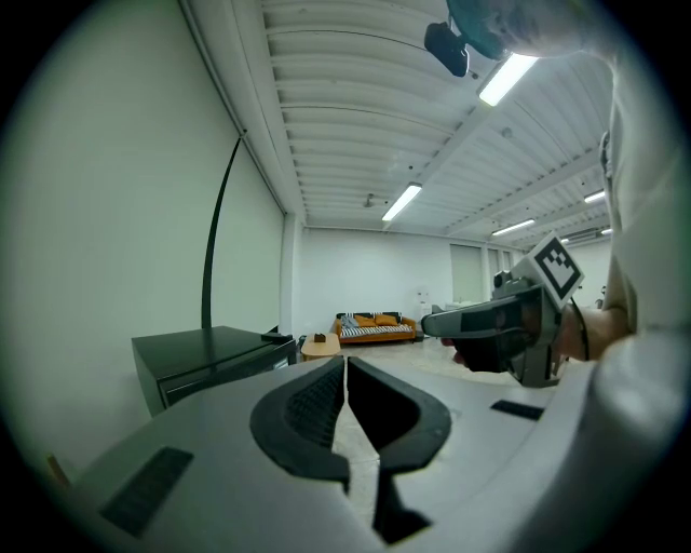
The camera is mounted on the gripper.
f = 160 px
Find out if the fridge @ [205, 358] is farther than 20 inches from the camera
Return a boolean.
false

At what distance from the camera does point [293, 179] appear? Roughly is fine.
~220 centimetres

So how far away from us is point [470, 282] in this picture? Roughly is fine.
~443 centimetres

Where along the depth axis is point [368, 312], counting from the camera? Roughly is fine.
~394 centimetres

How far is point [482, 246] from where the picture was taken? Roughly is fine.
~460 centimetres

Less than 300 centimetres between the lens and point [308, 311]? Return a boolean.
false

